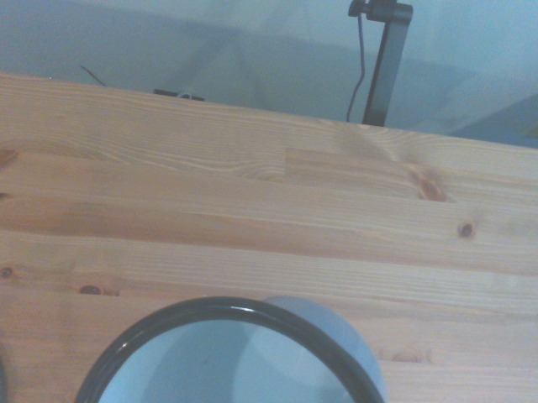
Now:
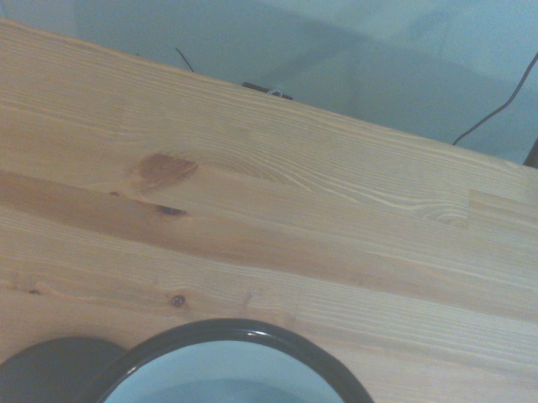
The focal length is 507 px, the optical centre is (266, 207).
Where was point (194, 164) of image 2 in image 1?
[14, 152]
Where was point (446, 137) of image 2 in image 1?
[353, 116]
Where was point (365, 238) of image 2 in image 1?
[185, 200]
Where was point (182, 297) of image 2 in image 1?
[10, 269]
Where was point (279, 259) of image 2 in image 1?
[101, 227]
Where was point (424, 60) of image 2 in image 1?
[300, 45]
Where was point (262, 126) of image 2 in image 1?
[79, 112]
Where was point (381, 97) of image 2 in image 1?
[279, 86]
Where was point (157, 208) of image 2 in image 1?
out of view
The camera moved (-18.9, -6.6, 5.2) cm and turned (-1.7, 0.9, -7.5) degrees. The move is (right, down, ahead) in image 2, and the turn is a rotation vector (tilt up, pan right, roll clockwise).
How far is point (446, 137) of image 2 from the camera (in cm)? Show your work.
Same point in image 1: (353, 116)
Lens distortion: small
Without the rotation = (353, 116) rotated by (1.7, -0.9, 7.5) degrees = (357, 112)
Disparity in x = 357 − 446 = -89 px
Pixels from centre = 357 − 266 = 91 px
Depth = (focal length × move right − pixels from centre × move ahead) ÷ disparity = (507 × (-18.9) − 91 × 5.2) ÷ (-89) = (-9582.3 − 473.2) ÷ (-89) = -10055.5 ÷ (-89) = 113.0 cm
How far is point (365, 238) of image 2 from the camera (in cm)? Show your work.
Same point in image 1: (185, 200)
Lens distortion: small
Without the rotation = (185, 200) rotated by (1.7, -0.9, 7.5) degrees = (179, 174)
Disparity in x = 179 − 365 = -186 px
Pixels from centre = 179 − 266 = -87 px
Depth = (focal length × move right − pixels from centre × move ahead) ÷ disparity = (507 × (-18.9) − (-87) × 5.2) ÷ (-186) = (-9582.3 − (-452.4)) ÷ (-186) = -9129.9 ÷ (-186) = 49.1 cm
